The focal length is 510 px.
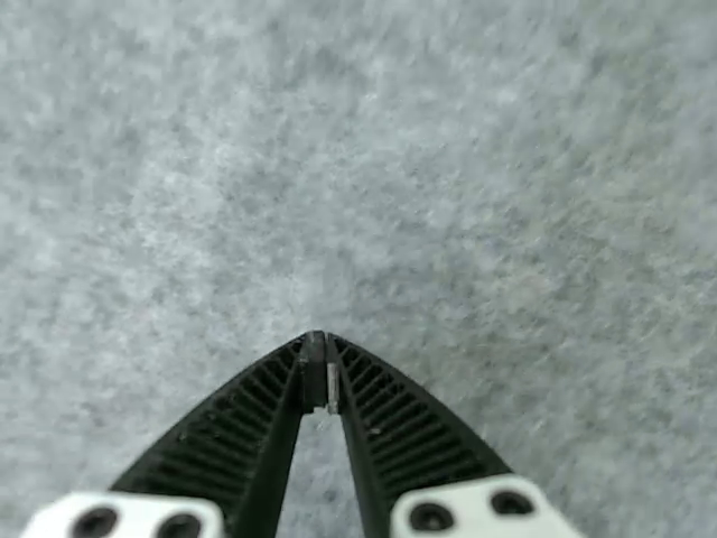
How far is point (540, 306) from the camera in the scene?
0.120m

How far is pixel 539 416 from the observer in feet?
0.416

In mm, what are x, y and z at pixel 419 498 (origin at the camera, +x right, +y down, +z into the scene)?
(11, 33, 73)

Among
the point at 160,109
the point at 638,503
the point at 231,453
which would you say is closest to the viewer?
the point at 231,453

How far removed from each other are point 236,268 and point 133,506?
54mm

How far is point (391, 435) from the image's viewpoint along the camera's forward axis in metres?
0.089

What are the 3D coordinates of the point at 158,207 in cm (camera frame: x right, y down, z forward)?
(-4.1, -1.2, 11.1)

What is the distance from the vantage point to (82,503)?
2.85 inches

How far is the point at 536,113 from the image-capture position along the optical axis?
0.110m

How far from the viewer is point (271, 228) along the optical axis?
0.370 ft

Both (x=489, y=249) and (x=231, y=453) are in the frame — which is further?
(x=489, y=249)

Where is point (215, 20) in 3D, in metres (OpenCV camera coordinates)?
(-0.026, -0.049, 0.104)

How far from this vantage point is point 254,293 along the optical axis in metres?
0.116

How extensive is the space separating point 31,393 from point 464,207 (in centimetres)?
10.8

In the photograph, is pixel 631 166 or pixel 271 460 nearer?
pixel 271 460

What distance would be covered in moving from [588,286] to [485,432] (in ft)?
0.142

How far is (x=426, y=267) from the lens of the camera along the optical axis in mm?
117

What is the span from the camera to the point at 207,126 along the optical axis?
10.8 centimetres

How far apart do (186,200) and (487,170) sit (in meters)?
0.066

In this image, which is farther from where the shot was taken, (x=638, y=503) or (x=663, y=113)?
(x=638, y=503)

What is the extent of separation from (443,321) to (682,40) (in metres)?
0.079

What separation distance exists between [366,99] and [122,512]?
0.283 feet

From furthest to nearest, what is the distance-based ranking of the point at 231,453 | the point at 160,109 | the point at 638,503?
the point at 638,503 > the point at 160,109 > the point at 231,453
